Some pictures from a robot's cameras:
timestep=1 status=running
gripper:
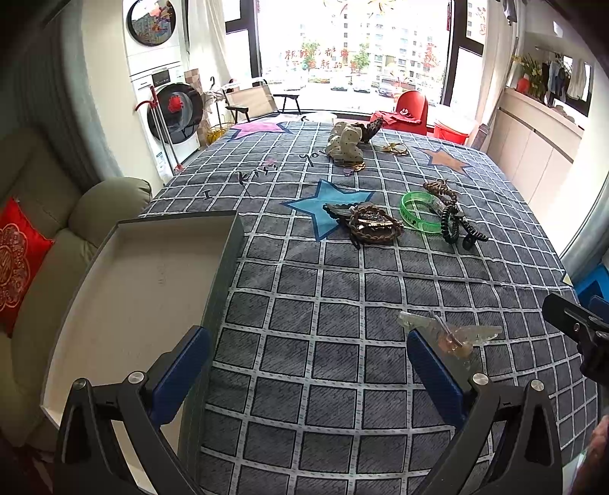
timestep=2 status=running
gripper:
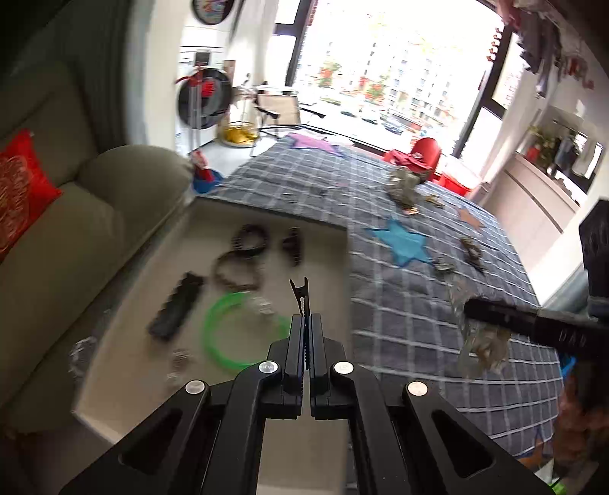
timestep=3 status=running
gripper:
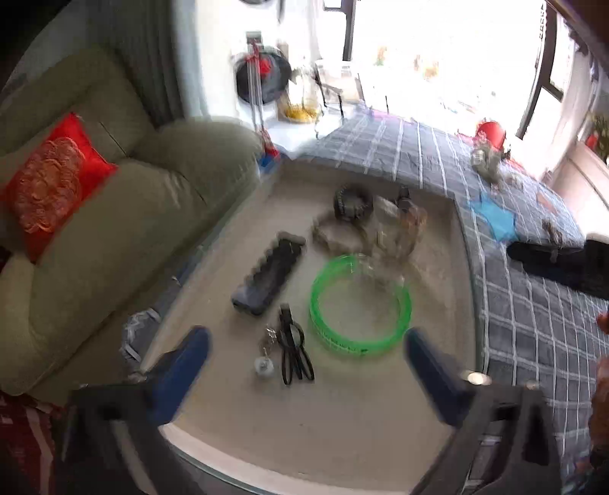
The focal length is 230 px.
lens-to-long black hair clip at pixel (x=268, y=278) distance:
17.8 cm
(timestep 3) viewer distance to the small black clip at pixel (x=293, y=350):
14.5 cm
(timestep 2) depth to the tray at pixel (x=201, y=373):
16.5 cm
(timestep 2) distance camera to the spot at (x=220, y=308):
20.3 cm
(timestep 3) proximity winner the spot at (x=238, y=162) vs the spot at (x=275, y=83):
the spot at (x=238, y=162)
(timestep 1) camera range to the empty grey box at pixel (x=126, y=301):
21.0 cm
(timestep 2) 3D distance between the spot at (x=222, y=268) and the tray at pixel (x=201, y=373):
11.6 cm
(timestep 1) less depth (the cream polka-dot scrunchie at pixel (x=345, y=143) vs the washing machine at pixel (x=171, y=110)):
the cream polka-dot scrunchie
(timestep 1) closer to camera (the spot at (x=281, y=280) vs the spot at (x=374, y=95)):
the spot at (x=281, y=280)
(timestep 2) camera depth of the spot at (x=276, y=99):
145.5 cm
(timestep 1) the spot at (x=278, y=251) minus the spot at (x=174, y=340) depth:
7.6 cm
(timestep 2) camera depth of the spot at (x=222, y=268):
24.4 cm
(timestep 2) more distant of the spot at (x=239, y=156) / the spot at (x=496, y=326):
the spot at (x=239, y=156)
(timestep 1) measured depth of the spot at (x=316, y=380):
17.0 cm
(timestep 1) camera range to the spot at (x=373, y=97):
170.3 cm
